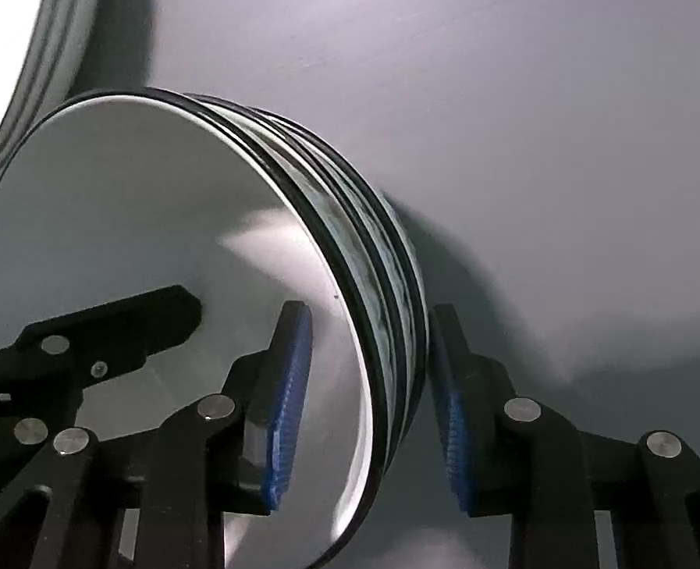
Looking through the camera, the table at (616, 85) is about 4.8 inches away.
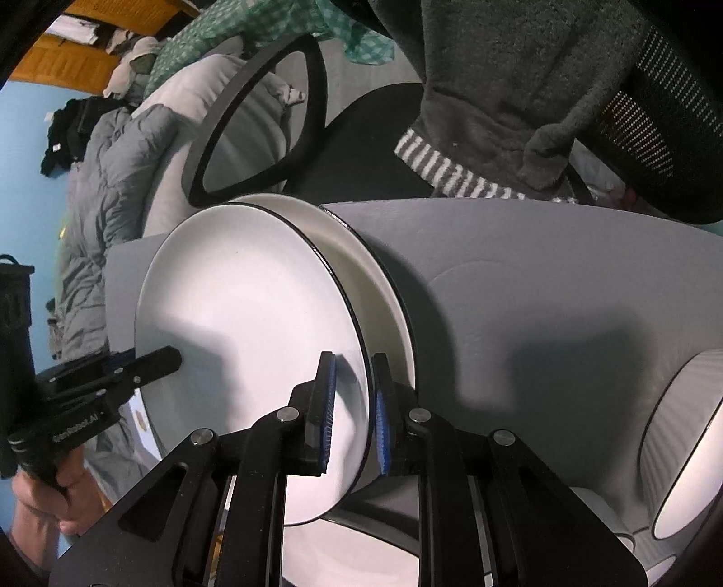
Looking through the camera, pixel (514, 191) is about 10.2 inches away.
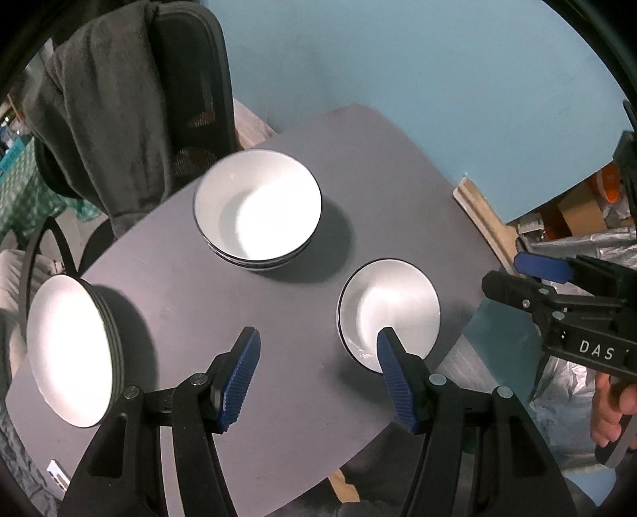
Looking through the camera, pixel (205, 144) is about 12.4 inches away.
